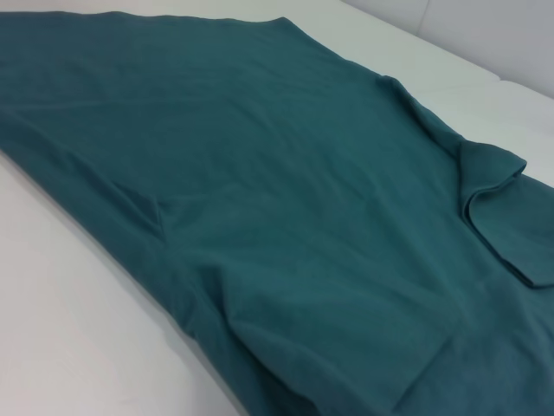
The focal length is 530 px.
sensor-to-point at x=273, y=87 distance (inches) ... 23.4
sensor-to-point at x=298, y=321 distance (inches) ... 11.2
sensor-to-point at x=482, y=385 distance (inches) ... 11.6
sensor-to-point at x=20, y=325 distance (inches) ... 10.4
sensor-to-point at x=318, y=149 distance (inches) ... 19.5
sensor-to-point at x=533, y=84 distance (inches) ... 34.3
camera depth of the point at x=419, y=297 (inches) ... 13.4
